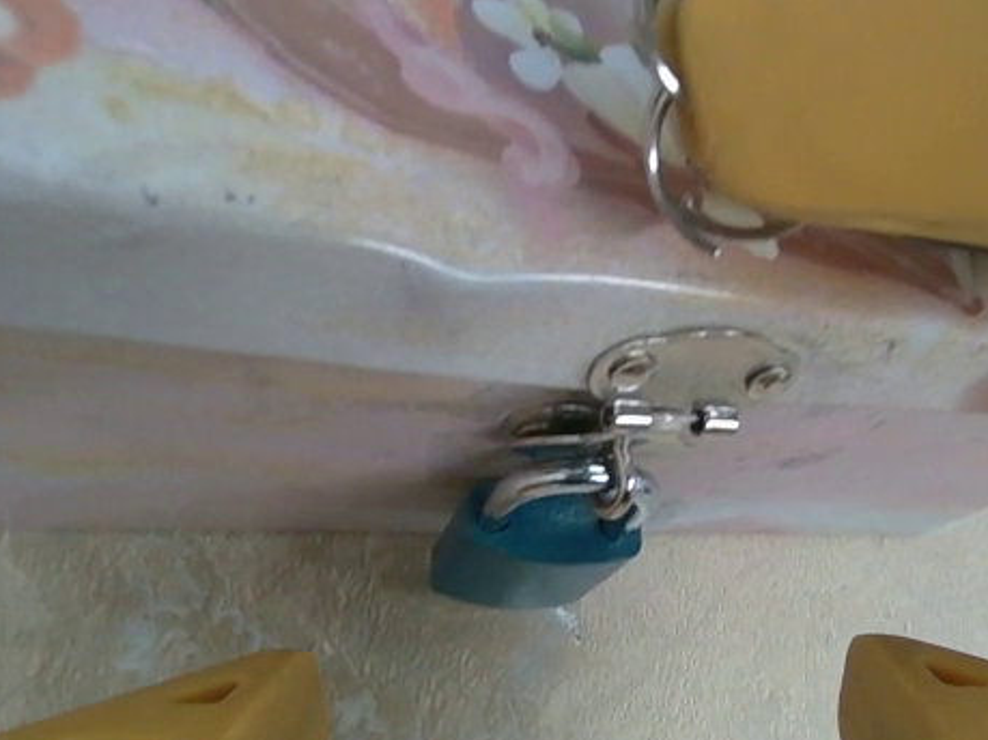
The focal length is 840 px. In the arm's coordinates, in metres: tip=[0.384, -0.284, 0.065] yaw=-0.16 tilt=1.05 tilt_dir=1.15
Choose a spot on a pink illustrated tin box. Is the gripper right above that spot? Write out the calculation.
Pink illustrated tin box: at (212, 100)
Where the gripper would land: (450, 730)
Gap right in the picture ≈ -0.048 m
Gap up in the picture ≈ 0.030 m
Picture right, in the arm's axes = (cos(yaw), sin(yaw)) = (cos(-0.16), sin(-0.16)) = (0.987, -0.159)
Picture up, in the arm's axes = (-sin(yaw), cos(yaw)) = (0.159, 0.987)
Move = gap right · picture right + gap up · picture up = -0.048 · (0.987, -0.159) + 0.030 · (0.159, 0.987) = (-0.043, 0.037) m
Target = tip + move = (0.384, -0.284) + (-0.043, 0.037) = (0.341, -0.247) m
Distance to move = √((-0.043)² + 0.037²) = 0.057 m
Lined up (within 0.02 m)? 0.057 ≥ 0.02, so no
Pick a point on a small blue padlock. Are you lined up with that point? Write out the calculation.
Small blue padlock: at (530, 543)
Where the gripper would land: (450, 730)
Gap right in the picture ≈ -0.003 m
Gap up in the picture ≈ 0.019 m
Picture right, in the arm's axes = (cos(yaw), sin(yaw)) = (cos(-0.16), sin(-0.16)) = (0.987, -0.159)
Picture up, in the arm's axes = (-sin(yaw), cos(yaw)) = (0.159, 0.987)
Move = gap right · picture right + gap up · picture up = -0.003 · (0.987, -0.159) + 0.019 · (0.159, 0.987) = (0.000, 0.019) m
Target = tip + move = (0.384, -0.284) + (0.000, 0.019) = (0.384, -0.265) m
Distance to move = √(0.000² + 0.019²) = 0.019 m
Lined up (within 0.02 m)? 0.019 < 0.02, so yes
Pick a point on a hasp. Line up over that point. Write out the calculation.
Hasp: at (674, 377)
Where the gripper would land: (450, 730)
Gap right in the picture ≈ 0.000 m
Gap up in the picture ≈ 0.026 m
Picture right, in the arm's axes = (cos(yaw), sin(yaw)) = (cos(-0.16), sin(-0.16)) = (0.987, -0.159)
Picture up, in the arm's axes = (-sin(yaw), cos(yaw)) = (0.159, 0.987)
Move = gap right · picture right + gap up · picture up = 0.000 · (0.987, -0.159) + 0.026 · (0.159, 0.987) = (0.004, 0.026) m
Target = tip + move = (0.384, -0.284) + (0.004, 0.026) = (0.388, -0.258) m
Distance to move = √(0.004² + 0.026²) = 0.026 m
Lined up before moving (within 0.02 m)? 0.026 ≥ 0.02, so no
